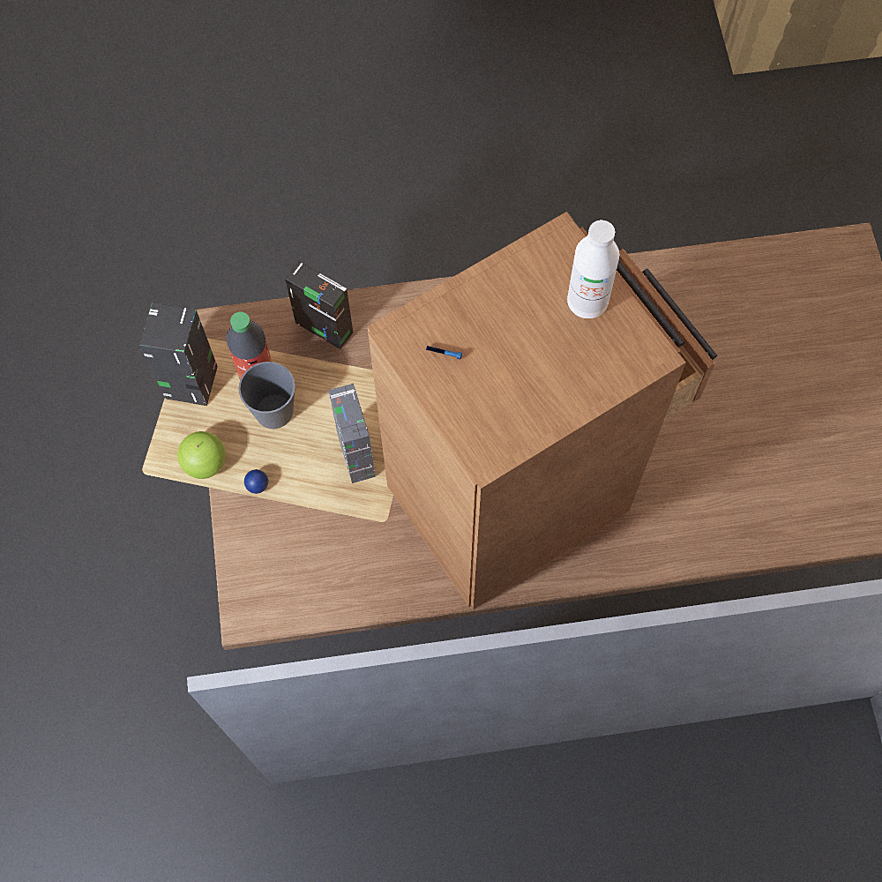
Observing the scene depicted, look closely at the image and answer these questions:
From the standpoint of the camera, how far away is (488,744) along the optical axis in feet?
8.421

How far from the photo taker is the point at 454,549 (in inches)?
77.49

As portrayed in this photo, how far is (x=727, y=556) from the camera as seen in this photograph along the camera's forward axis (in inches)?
85.24

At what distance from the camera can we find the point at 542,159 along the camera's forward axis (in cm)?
316.7

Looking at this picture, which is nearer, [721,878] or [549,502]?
[549,502]

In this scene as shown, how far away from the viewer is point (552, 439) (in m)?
1.632

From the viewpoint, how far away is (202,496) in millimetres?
2859

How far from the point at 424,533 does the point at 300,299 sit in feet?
1.440

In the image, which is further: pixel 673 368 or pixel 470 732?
pixel 470 732

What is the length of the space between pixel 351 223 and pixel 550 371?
1.536 meters

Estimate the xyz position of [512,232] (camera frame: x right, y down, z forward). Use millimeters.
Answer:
(163, -479, 3094)

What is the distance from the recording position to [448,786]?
2.632 m

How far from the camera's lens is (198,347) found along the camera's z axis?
215.3cm

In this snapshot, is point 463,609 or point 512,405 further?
point 463,609

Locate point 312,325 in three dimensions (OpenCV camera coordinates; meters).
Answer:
(-0.218, -0.195, 2.287)

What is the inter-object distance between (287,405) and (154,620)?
80.6cm

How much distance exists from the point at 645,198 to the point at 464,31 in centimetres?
63.3
